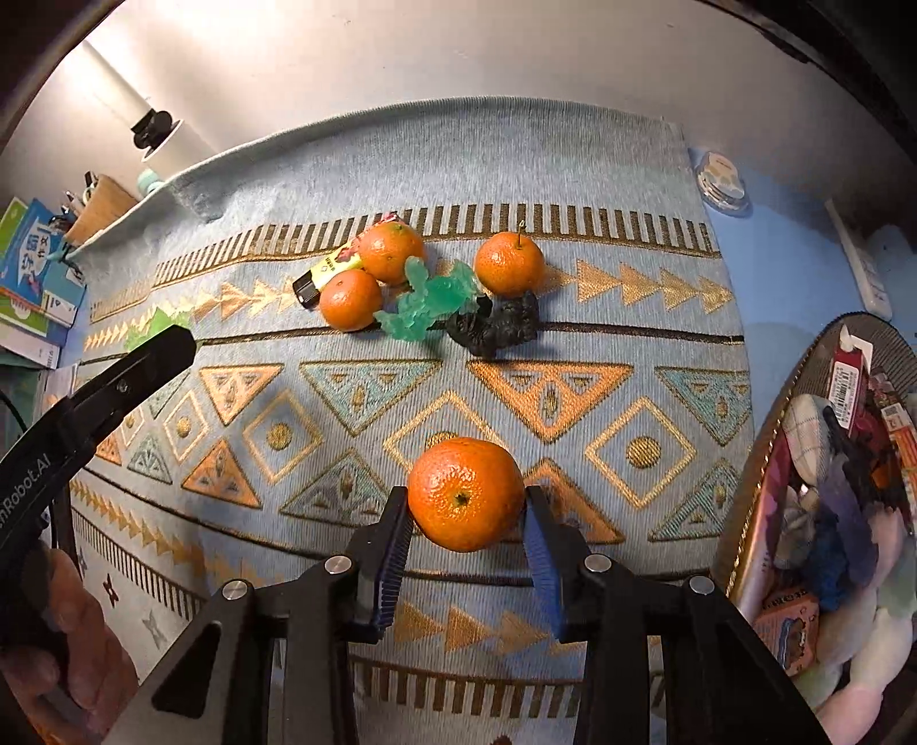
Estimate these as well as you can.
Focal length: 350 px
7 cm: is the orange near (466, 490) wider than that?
No
